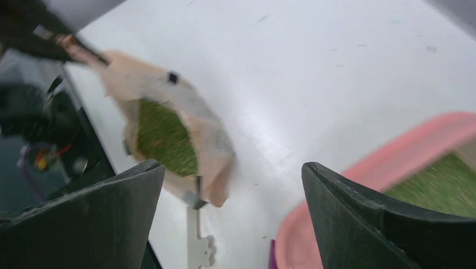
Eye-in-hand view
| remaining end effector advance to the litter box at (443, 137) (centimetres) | 10.5 |
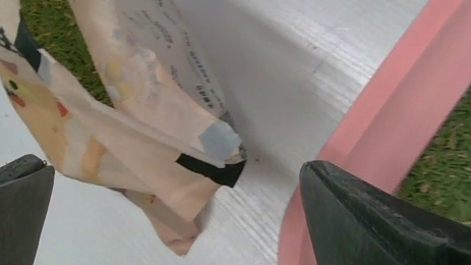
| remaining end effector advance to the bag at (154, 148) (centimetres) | 2.2 |
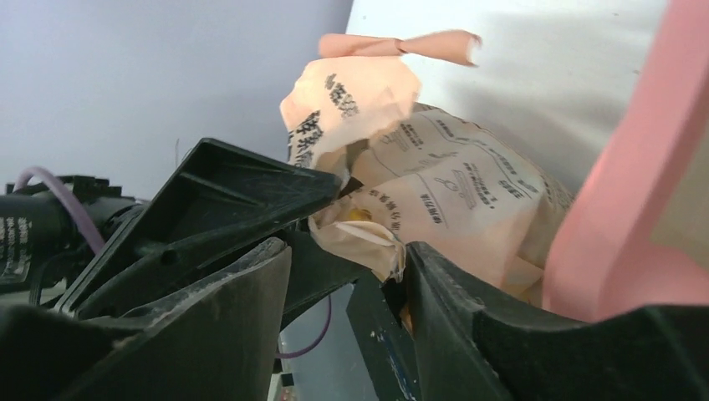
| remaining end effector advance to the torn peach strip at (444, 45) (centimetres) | 8.3 |
